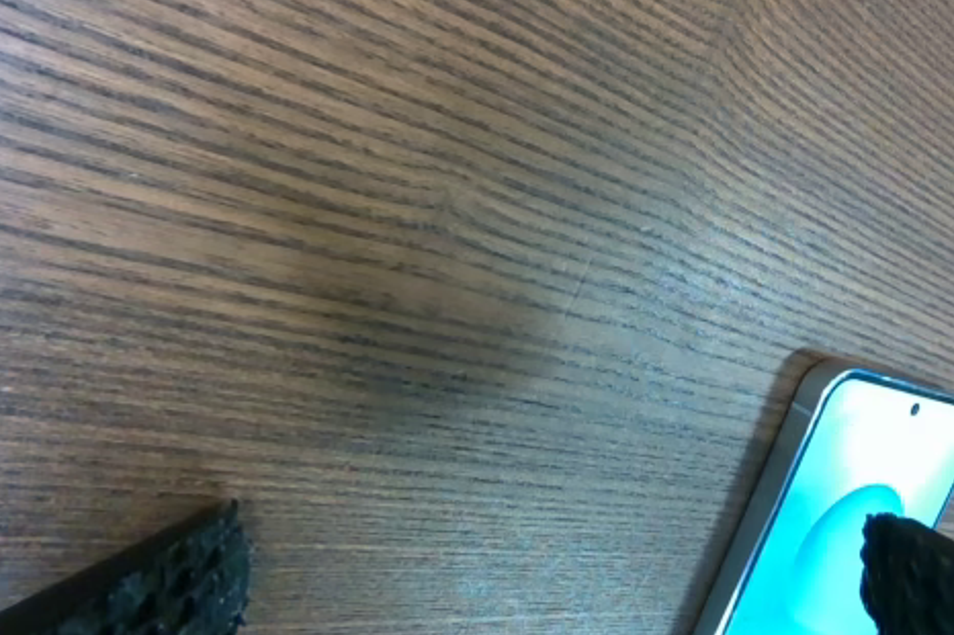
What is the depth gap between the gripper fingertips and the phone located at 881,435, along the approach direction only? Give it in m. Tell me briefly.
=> I'd say 0.057 m.
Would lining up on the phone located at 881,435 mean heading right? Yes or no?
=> yes
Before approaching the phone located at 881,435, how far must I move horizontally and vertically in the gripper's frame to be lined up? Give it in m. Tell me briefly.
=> Move the gripper 0.075 m right and 0.022 m down.
